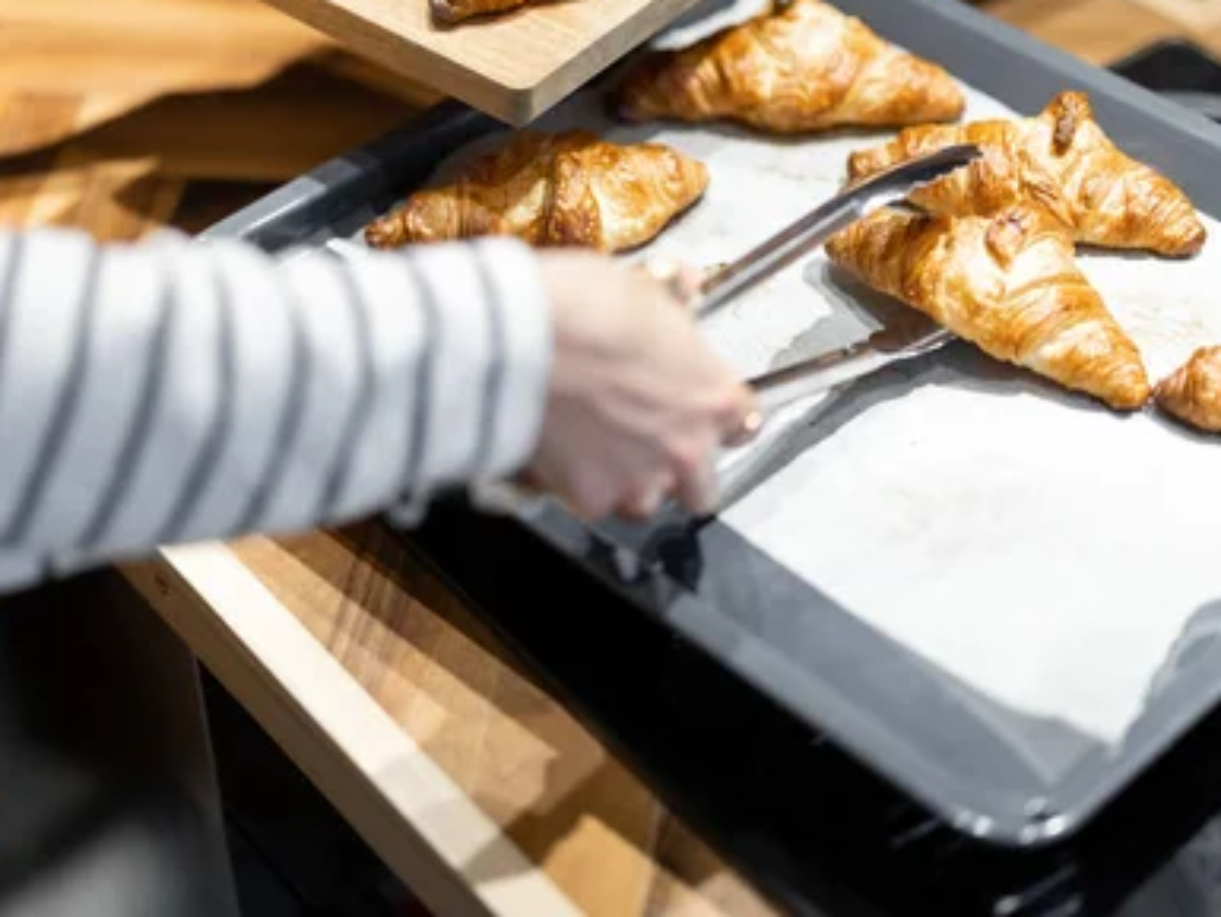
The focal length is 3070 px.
Operator: how far away is the metal tongs @ [769, 268] from the baked croissant @ [1051, 179]
Use cm. Reply in plain English.
Robot: The baked croissant @ [1051, 179] and the metal tongs @ [769, 268] sit about 16.1 cm from each other.
Operator: Give me the depth of the baked croissant @ [1051, 179]. Use cm. Reply in plain English.
Robot: Measured from the camera, the baked croissant @ [1051, 179] is 113.5 cm away.
Operator: What's the camera's distance to the metal tongs? Use cm. Reply in plain English.
Robot: The image puts the metal tongs at a depth of 102.5 cm.
